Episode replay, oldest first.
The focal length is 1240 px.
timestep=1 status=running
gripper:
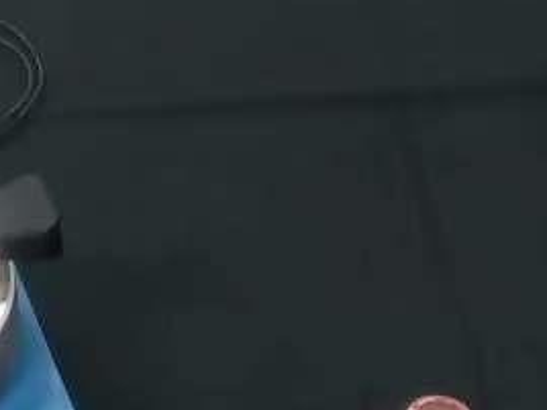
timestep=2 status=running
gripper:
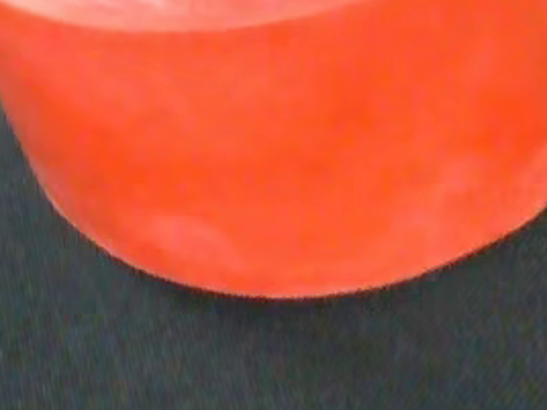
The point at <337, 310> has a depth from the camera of 16.3 centimeters.
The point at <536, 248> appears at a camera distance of 16.4 centimeters.
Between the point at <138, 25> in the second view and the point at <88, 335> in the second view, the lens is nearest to the point at <138, 25> in the second view.
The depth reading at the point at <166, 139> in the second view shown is 14.2 centimeters.
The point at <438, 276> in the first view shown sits 68.9 centimeters from the camera.
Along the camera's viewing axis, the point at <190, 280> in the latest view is 16.4 centimeters out.
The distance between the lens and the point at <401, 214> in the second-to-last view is 72.5 centimeters.
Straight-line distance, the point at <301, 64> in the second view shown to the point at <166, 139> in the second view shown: 2.0 centimeters.
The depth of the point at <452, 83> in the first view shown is 82.0 centimeters.
